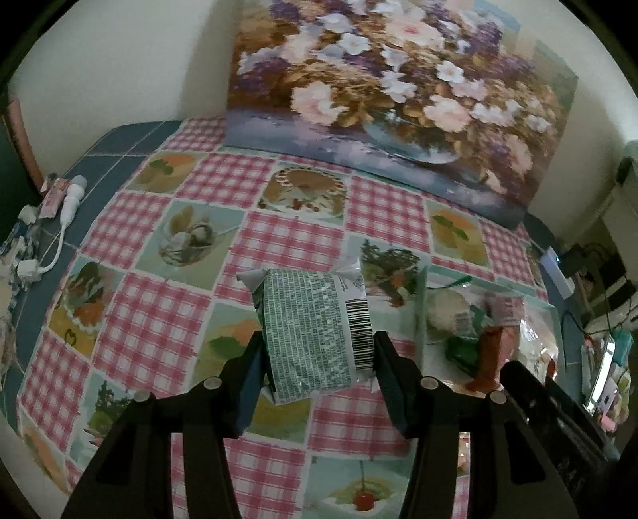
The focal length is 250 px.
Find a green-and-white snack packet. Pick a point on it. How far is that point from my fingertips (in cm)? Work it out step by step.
Where the fingertips would meet: at (317, 338), depth: about 13.1 cm
Green-and-white snack packet: at (315, 331), depth: about 10.4 cm
Ahead = object depth - fingertip depth = 10.4 - 13.1 = -2.7 cm
Right of the fingertips: about -0.1 cm
Down from the fingertips: about -1.0 cm
Distance = sqrt(ahead^2 + right^2 + down^2) = sqrt((-2.7)^2 + (-0.1)^2 + (-1.0)^2) = 2.9 cm
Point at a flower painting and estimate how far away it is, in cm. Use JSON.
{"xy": [399, 100], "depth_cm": 28.3}
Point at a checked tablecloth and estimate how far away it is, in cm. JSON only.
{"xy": [160, 319], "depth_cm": 21.2}
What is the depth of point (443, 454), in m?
0.042
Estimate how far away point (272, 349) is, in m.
0.099
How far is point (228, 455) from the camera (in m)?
0.160
